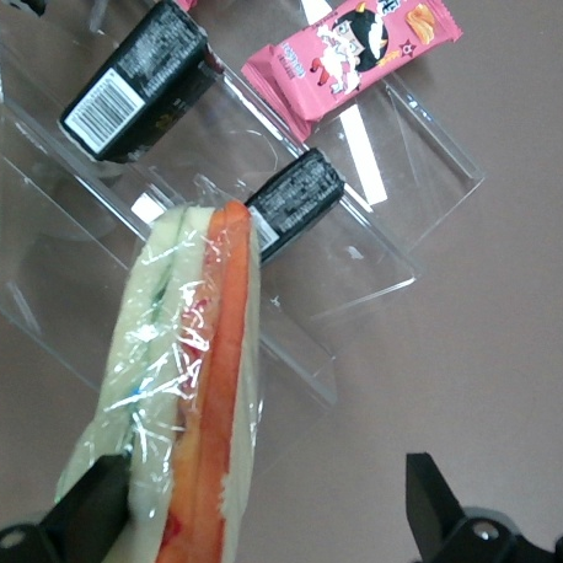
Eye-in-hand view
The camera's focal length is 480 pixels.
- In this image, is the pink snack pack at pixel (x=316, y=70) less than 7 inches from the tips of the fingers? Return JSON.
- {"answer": false}
